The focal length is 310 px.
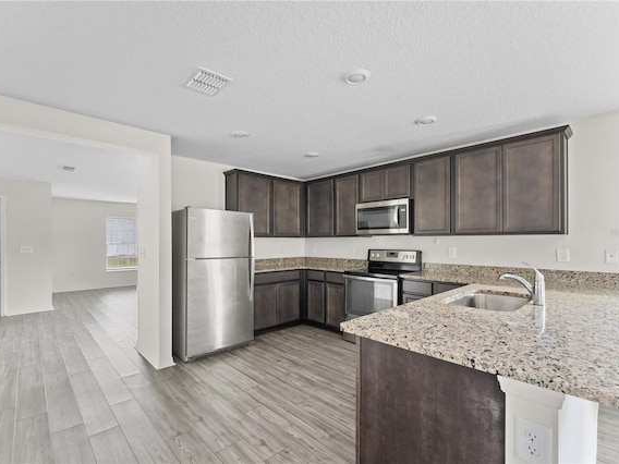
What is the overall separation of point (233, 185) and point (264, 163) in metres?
0.53

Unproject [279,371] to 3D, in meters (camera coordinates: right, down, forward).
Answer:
(-0.30, 1.38, 3.07)

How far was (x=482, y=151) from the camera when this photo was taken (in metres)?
3.23

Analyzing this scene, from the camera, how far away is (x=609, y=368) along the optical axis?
0.91m

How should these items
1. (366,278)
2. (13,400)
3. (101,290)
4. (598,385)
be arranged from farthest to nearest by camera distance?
1. (101,290)
2. (366,278)
3. (13,400)
4. (598,385)

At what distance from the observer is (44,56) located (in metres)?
1.80

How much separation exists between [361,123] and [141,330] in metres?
3.28

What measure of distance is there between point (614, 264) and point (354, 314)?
2517mm

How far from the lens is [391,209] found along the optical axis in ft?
12.9

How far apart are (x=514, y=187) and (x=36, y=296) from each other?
748 cm

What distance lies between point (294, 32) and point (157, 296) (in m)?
2.75

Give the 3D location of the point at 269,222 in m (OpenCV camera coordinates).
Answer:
(-0.60, -0.14, 4.61)

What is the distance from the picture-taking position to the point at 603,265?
2771mm

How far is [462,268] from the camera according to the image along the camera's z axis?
3.61 metres

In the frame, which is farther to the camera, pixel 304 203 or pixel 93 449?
pixel 304 203

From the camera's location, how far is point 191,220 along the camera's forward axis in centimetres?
332

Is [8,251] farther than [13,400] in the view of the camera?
Yes

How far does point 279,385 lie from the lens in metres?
2.79

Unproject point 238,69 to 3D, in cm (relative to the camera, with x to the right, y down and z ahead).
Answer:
(-46, -104, 197)

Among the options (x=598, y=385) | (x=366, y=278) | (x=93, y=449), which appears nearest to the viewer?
(x=598, y=385)

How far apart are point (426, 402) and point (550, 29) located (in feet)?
6.29

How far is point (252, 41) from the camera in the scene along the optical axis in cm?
170

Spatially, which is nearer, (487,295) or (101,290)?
(487,295)
